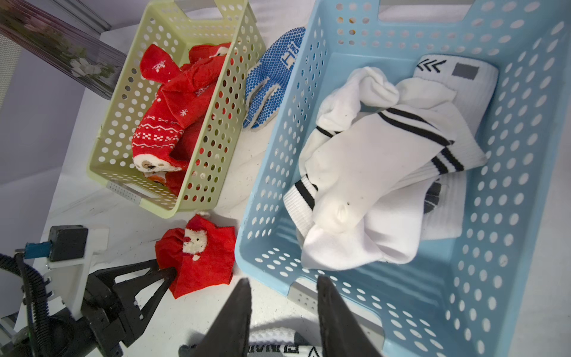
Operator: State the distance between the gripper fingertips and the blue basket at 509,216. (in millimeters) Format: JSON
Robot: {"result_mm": 183}
